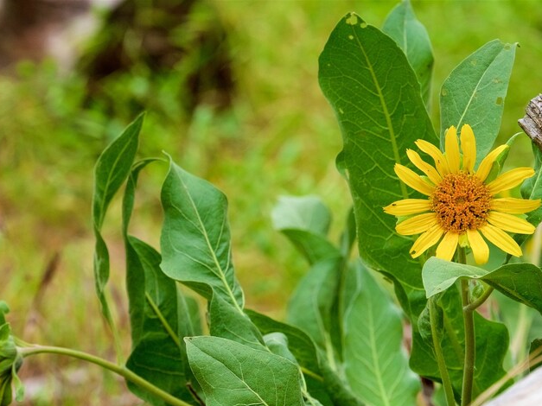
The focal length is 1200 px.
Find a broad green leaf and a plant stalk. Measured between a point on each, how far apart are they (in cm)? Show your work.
Broad green leaf: at (375, 135), depth ≈ 69.8 cm
Plant stalk: at (120, 371), depth ≈ 71.3 cm
Offset in the image plane ≈ 20.5 cm
Depth offset = 71.3 − 69.8 = 1.5 cm
Total distance = √(offset in the image plane² + depth offset²) = √(20.5² + 1.5²) = 20.6 cm
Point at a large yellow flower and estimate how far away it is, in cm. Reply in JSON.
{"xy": [462, 200], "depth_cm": 63.6}
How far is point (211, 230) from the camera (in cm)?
75.8
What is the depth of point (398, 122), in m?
0.694
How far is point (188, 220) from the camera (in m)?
0.754
